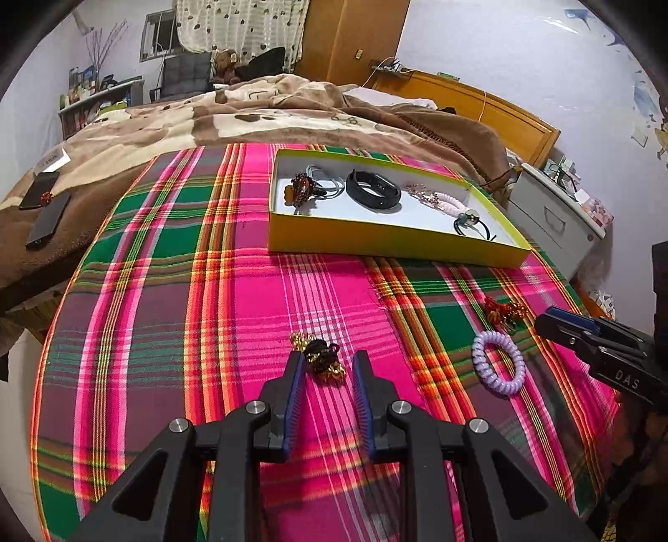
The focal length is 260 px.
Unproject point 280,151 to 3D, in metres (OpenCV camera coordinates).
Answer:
(-0.058, -0.162, 0.260)

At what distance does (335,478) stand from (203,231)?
197 mm

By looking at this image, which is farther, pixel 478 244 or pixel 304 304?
pixel 478 244

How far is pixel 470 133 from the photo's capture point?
0.728m

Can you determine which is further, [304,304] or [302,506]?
[304,304]

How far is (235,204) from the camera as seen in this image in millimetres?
223

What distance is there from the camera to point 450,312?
7.12 inches

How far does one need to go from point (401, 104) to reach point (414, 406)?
133.5 centimetres

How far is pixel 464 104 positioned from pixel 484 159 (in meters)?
0.757

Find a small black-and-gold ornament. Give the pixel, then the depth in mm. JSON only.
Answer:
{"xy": [322, 360], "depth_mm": 127}

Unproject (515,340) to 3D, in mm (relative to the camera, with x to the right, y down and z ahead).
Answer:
(158, 42, 175)

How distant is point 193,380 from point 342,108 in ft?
4.127

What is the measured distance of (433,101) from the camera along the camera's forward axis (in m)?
1.229

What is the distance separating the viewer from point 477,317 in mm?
184

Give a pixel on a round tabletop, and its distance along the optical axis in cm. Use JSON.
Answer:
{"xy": [234, 258], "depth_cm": 17.5}

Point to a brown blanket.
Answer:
(259, 112)

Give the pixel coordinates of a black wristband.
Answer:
(373, 190)

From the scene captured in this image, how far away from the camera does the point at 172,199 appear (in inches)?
8.40

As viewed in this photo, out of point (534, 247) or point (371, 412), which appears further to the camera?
point (534, 247)

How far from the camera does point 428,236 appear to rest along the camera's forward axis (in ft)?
0.634

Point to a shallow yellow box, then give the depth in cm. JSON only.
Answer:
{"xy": [376, 238], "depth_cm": 18.9}

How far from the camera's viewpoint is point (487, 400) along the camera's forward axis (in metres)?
0.135
